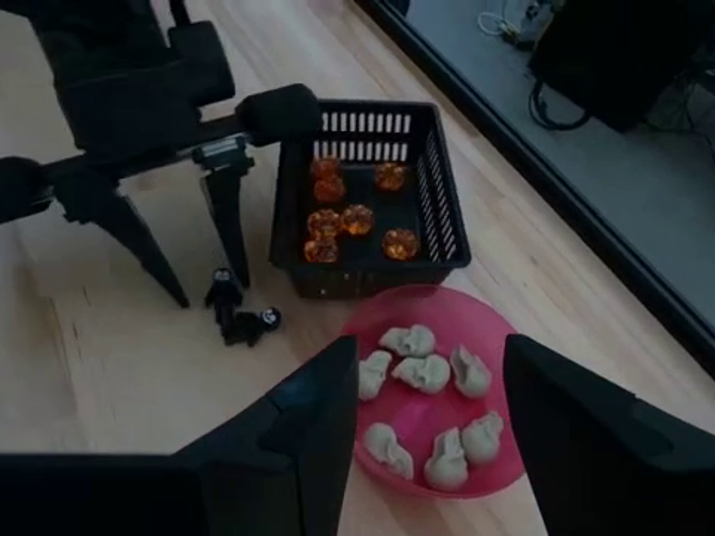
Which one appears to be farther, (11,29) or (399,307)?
(11,29)

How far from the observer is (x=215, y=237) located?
32.7 cm

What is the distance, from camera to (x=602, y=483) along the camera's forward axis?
64 mm

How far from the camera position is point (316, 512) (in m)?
0.070

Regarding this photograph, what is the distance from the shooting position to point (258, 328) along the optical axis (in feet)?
0.944

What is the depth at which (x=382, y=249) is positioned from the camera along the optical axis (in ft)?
1.144

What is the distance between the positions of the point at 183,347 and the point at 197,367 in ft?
0.047

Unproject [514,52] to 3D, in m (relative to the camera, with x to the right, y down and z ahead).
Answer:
(0.796, -1.087, 2.402)

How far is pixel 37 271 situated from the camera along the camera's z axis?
285 millimetres

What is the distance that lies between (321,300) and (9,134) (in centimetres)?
24.3

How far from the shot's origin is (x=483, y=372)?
286 millimetres

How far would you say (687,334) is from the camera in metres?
0.358

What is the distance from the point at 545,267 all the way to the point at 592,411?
1.095ft

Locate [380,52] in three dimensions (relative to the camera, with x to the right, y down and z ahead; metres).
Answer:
(0.025, -0.232, 0.521)

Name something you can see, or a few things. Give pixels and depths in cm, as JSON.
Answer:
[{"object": "pink bowl", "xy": [499, 322], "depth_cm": 28.4}, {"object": "black trinkets", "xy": [243, 322], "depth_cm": 28.6}]

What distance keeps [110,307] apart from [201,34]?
157 millimetres

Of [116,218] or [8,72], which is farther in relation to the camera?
[8,72]

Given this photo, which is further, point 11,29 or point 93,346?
point 11,29
